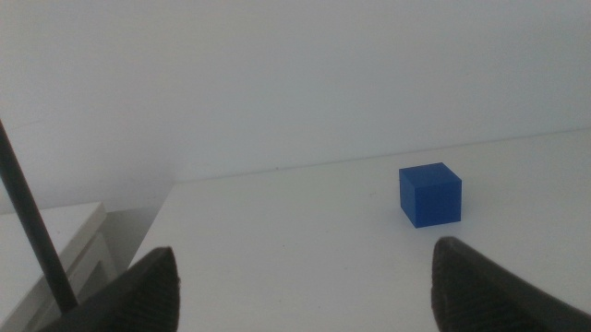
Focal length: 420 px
**The arm nudges the thin dark rod located at <48, 266> directly toward the blue cube located at <429, 183>. In which image direction does the thin dark rod located at <48, 266> move, left or right?**
Right

**Rotate this image 180 degrees: would the thin dark rod located at <48, 266> then appear lower than the blue cube located at <429, 183>?**
No

**Which side of the blue cube located at <429, 183> would I tap, left or right as seen in the image, to move it closer to the thin dark rod located at <48, 266>?**
Right

